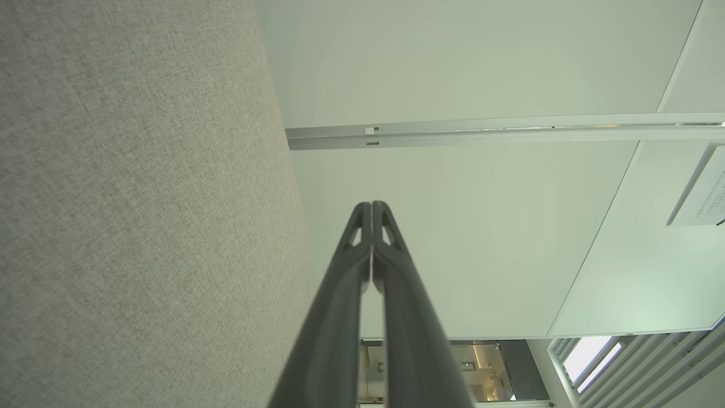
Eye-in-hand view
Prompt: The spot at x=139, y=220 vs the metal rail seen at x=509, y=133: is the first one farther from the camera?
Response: no

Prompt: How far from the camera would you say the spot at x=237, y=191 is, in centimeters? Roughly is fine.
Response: 26

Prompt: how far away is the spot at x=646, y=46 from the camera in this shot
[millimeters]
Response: 577

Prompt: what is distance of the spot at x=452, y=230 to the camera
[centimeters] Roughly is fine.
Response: 84

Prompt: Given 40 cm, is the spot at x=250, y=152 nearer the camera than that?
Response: yes

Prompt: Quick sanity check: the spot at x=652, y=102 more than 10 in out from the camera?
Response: yes

